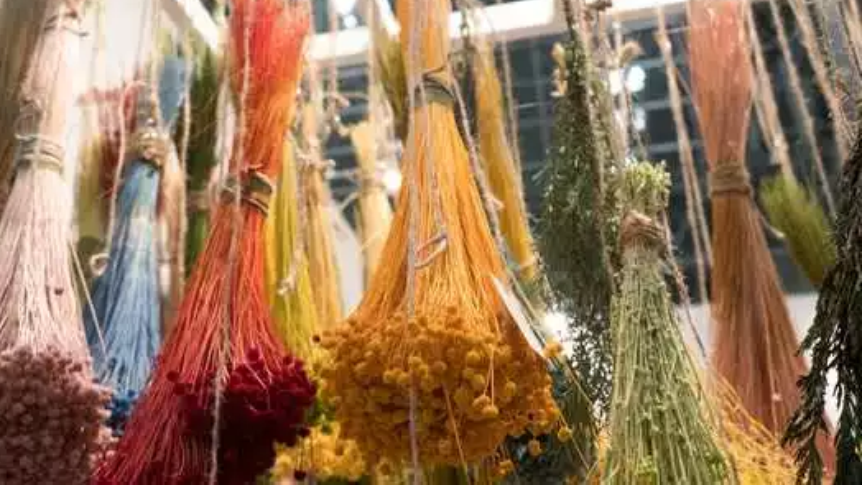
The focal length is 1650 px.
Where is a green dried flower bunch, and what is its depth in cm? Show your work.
Position in the image: (583, 212)
Edge pixels: (573, 32), (596, 403)
Size in pixels = √((596 - 573)² + (403 - 32)²) = 372 px
Actual size ≈ 36.4 cm
Depth = focal length × actual size / size in pixels = 1650 × 36.4 / 372 = 161.5 cm
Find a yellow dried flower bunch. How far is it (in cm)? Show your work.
Position in the image: (441, 385)
Edge pixels: (324, 375), (551, 398)
Size in pixels = √((551 - 324)² + (398 - 375)²) = 228 px
Actual size ≈ 20.1 cm
Depth = focal length × actual size / size in pixels = 1650 × 20.1 / 228 = 145.5 cm
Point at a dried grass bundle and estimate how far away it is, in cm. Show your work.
Position in the image: (739, 227)
Edge pixels: (709, 0), (769, 428)
Size in pixels = √((769 - 709)² + (428 - 0)²) = 432 px
Actual size ≈ 50.1 cm
Depth = focal length × actual size / size in pixels = 1650 × 50.1 / 432 = 191.4 cm
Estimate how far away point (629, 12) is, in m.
2.300
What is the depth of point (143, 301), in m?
1.865
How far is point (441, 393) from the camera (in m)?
1.452
